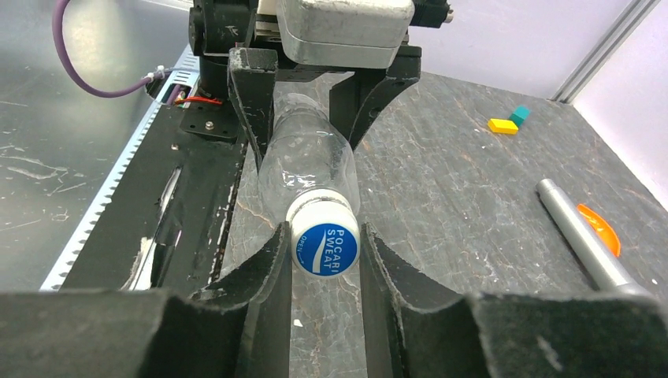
- To crop away whatever lies beyond the bottle at <307, 175>, on the side opposite the silver metal cylinder at <608, 273>, which edge of the image would you trim, right or left?
A: left B: right
- A
- If the bottle at <307, 175> should be pushed away from the silver metal cylinder at <608, 273>, do the fingers go on its left or right side in the camera image?
A: left B: right
- B
